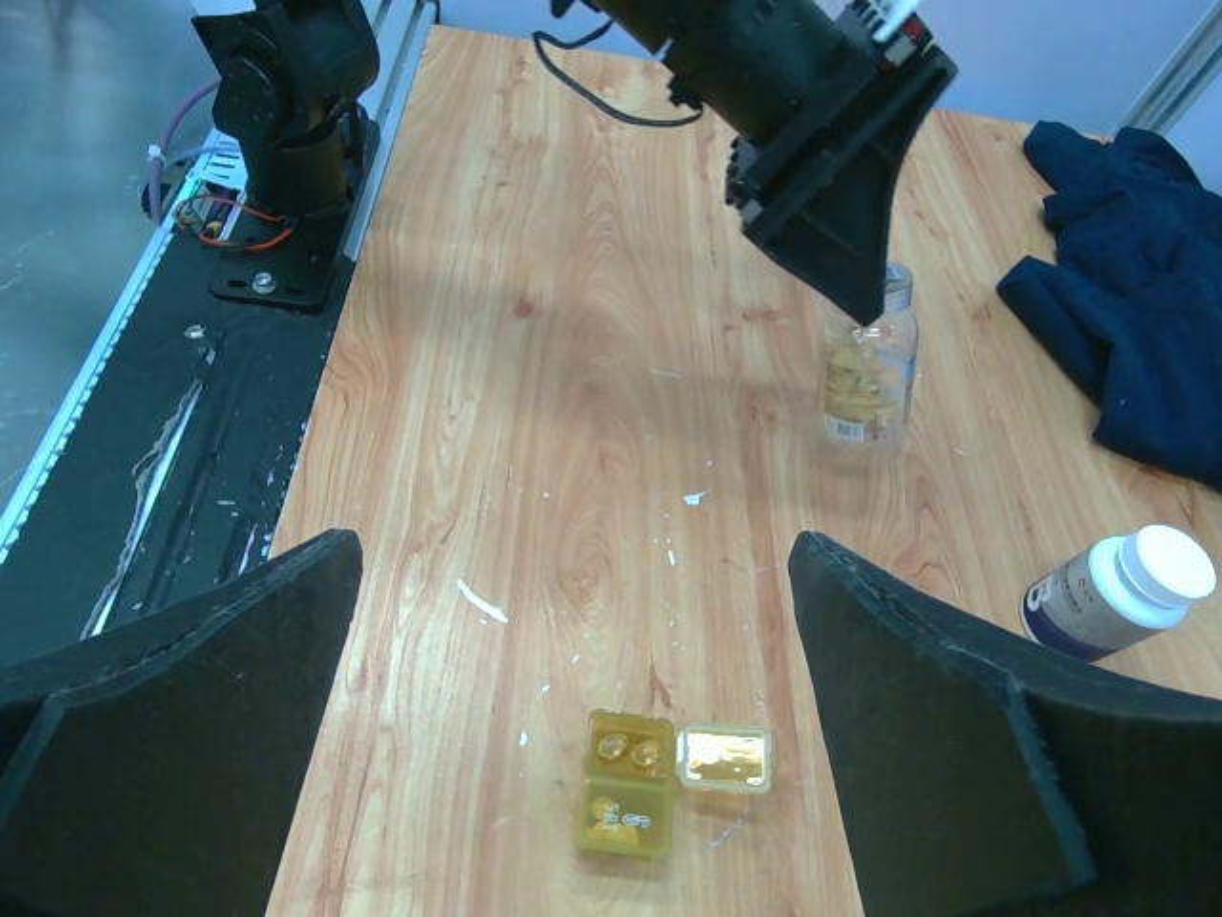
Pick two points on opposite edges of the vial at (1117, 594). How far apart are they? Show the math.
Actual span ≈ 5.1 cm
Edge pixels: (1096, 545), (1138, 641)
Span in the image = √((1138 - 1096)² + (641 - 545)²) = 105 px
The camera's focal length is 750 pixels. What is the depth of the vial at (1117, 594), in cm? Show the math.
Depth = focal length · actual span / span in the image = 750 · 5.1 / 105 = 36.4 cm
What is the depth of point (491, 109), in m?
0.617
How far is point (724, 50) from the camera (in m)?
0.292
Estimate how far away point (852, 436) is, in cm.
41.7
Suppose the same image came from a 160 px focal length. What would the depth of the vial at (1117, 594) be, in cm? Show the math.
Depth = focal length · actual span / span in the image = 160 · 5.1 / 105 = 7.8 cm
